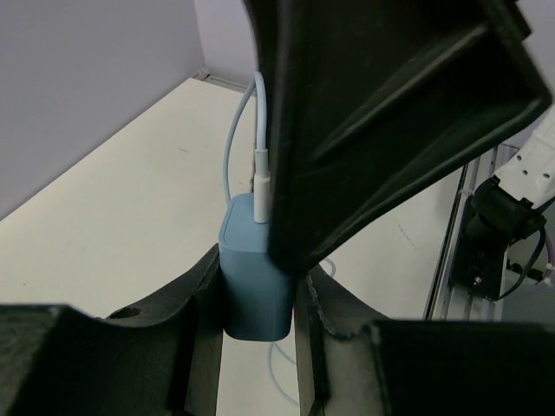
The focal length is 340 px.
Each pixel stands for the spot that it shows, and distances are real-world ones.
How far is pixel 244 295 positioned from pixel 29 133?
671mm

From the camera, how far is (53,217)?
59.9 centimetres

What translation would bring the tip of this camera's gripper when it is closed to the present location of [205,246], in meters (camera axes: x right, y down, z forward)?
(-0.112, 0.042, 0.412)

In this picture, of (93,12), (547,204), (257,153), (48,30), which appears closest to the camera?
(257,153)

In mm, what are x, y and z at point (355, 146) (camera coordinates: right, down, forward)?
(20, -16, 87)

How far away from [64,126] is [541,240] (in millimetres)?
838

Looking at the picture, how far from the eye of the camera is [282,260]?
0.10m

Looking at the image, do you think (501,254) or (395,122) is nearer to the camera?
(395,122)

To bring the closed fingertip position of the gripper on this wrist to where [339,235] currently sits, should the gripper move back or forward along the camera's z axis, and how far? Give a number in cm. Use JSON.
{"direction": "back", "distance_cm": 5.4}

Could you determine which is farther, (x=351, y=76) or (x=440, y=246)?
(x=440, y=246)

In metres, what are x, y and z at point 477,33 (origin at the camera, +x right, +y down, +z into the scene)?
(0.042, -0.037, 0.070)

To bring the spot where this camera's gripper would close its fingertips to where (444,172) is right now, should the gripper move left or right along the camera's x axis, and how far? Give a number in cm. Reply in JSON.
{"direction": "right", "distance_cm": 4.9}

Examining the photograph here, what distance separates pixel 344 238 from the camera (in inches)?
3.78

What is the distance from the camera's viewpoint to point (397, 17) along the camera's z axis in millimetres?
76

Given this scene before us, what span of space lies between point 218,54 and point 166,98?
191 mm

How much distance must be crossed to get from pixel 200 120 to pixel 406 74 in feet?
2.46

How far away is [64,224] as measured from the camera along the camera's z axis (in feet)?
1.94

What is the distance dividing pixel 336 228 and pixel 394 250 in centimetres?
49.8

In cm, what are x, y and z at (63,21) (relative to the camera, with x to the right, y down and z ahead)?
(-35.9, -31.9, 56.6)

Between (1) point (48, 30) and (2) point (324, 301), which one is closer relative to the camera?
(2) point (324, 301)

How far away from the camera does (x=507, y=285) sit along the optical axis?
51.3cm

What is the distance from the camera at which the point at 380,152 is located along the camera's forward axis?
3.46 inches

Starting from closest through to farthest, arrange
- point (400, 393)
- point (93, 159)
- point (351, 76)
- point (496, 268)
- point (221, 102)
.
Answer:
point (400, 393) → point (351, 76) → point (496, 268) → point (93, 159) → point (221, 102)

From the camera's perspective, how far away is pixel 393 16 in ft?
0.25

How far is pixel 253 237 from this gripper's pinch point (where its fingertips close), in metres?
0.04

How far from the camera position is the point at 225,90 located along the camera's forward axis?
85.9 centimetres

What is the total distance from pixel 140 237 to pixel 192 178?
0.15 metres
